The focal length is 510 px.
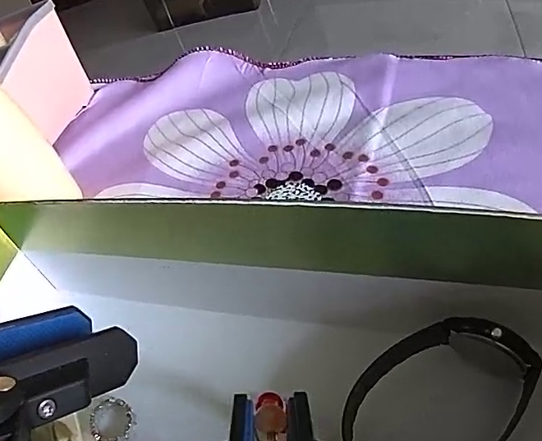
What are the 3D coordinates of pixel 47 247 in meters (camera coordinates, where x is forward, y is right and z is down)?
(0.229, -0.108, 0.011)

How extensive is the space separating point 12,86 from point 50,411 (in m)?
0.294

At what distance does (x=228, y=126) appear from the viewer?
0.324 meters

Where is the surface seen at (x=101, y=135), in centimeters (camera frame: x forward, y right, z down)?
(36.4, -12.7, -6.6)

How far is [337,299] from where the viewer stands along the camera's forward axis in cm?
19.0

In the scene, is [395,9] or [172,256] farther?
[395,9]

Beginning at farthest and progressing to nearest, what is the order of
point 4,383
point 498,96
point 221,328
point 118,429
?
point 498,96 → point 221,328 → point 118,429 → point 4,383

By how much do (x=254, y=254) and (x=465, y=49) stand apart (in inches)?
45.71

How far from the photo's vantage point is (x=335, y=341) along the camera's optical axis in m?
0.200

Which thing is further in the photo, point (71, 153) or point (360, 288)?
point (71, 153)

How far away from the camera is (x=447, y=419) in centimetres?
16.6

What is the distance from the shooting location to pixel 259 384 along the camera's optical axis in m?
0.197

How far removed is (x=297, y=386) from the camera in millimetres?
192

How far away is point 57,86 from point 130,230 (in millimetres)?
244

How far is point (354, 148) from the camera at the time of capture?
0.284 m

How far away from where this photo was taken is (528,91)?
0.930 feet

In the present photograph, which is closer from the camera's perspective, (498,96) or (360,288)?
(360,288)

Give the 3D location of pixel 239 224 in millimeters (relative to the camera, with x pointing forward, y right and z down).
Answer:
(173, -11, 1)

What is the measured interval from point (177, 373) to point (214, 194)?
0.113 m

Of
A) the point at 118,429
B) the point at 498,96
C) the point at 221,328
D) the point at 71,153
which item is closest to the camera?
the point at 118,429

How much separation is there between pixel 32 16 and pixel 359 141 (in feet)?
0.878

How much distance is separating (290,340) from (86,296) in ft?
0.384

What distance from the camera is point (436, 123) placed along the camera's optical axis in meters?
0.281
